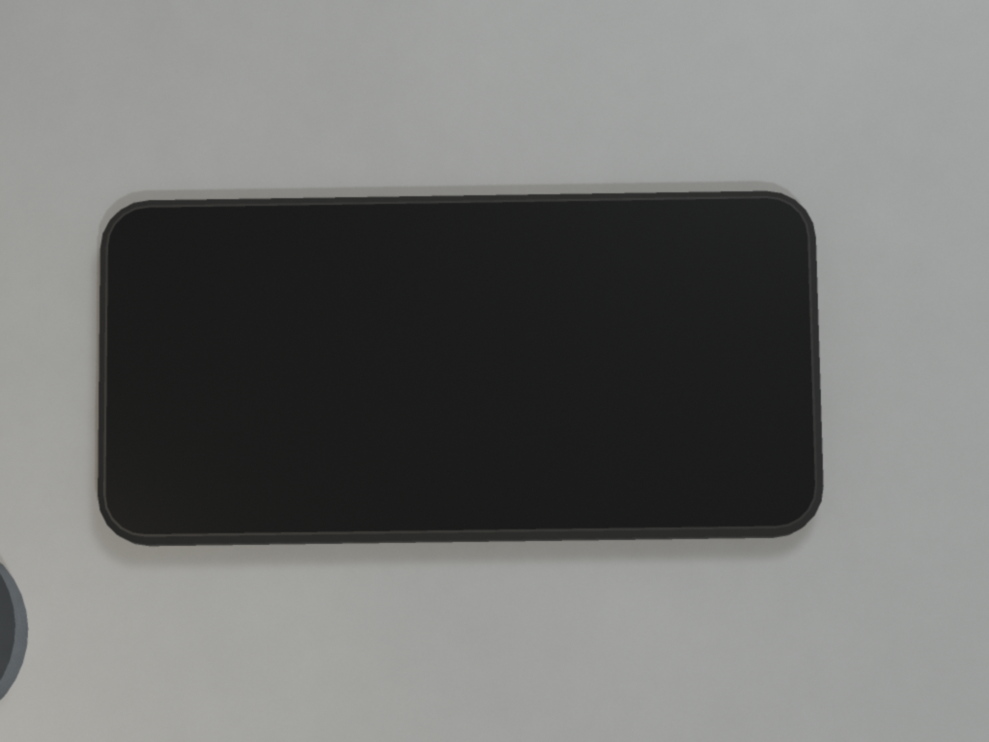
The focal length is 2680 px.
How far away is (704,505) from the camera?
57.1 cm

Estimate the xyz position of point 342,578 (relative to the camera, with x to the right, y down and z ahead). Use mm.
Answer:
(-33, 45, 579)

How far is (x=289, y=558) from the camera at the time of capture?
0.579m

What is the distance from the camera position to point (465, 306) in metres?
0.578

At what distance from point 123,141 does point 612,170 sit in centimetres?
10.9

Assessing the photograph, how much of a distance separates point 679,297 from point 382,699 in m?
0.107

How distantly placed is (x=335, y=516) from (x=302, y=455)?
1.5 centimetres

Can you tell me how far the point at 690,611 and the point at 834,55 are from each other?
0.127m

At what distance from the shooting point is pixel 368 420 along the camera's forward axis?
1.887 feet

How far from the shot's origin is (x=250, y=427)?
0.575 metres

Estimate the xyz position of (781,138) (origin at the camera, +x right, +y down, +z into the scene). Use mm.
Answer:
(63, -51, 591)

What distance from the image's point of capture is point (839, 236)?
1.929 feet

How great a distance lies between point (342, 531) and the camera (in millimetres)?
572

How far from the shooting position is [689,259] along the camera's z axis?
579mm

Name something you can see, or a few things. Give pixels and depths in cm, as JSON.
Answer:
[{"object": "phone", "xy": [459, 369], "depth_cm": 57.6}]
